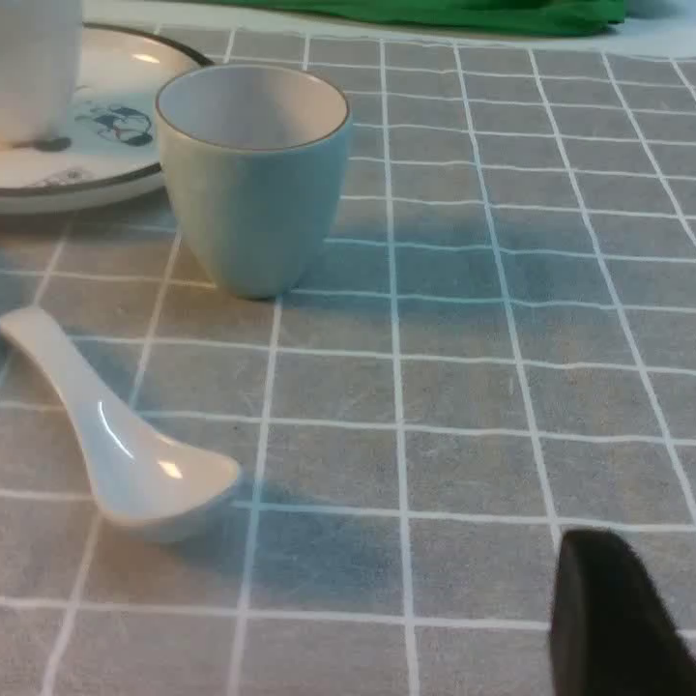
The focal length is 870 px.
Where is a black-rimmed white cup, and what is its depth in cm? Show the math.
Pixel: (252, 119)
Endpoints: (253, 65), (253, 297)
Size in the image = 297 − 65 = 232 px
Actual size ≈ 9.4 cm
Distance = focal length × actual size / size in the image = 870 × 9.4 / 232 = 35.2 cm
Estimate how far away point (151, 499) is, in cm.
26.5
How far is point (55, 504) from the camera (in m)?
0.282
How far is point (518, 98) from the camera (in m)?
0.536
